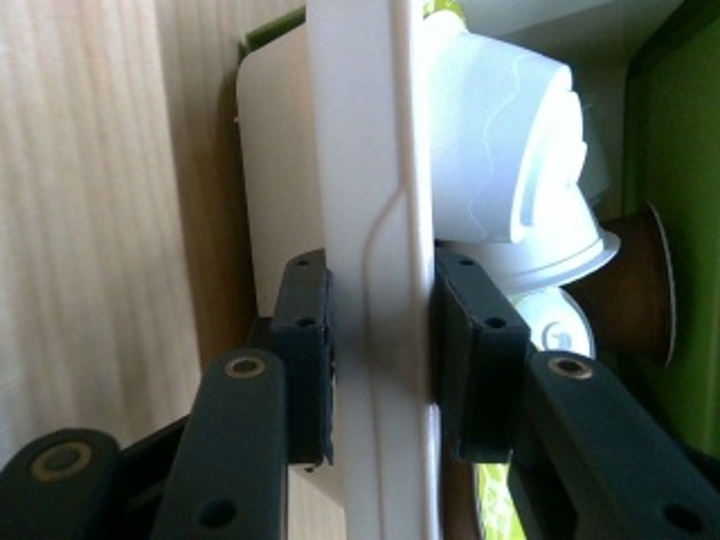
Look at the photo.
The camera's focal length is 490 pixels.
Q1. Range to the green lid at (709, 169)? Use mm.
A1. 129 millimeters

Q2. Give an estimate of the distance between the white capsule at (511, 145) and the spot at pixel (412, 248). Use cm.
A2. 3.0 centimeters

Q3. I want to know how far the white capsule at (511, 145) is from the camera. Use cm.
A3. 9.5 centimeters

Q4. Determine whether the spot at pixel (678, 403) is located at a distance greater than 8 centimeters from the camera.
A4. Yes

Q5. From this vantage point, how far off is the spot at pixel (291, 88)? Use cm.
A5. 10.6 centimeters

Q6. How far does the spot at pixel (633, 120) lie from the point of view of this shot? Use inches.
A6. 7.0 inches

